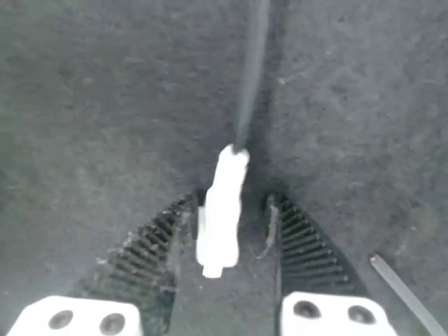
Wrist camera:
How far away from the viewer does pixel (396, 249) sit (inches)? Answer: Depth: 4.9 inches.
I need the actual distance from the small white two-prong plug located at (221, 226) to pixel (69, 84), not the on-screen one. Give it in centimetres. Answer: About 6.7 centimetres, straight-line.
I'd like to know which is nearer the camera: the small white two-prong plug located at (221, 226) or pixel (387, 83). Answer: Pixel (387, 83), I think.
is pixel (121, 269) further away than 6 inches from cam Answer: no
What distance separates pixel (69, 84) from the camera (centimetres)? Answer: Depth: 9.7 centimetres.
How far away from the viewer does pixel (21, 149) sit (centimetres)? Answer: It's about 11.1 centimetres away.
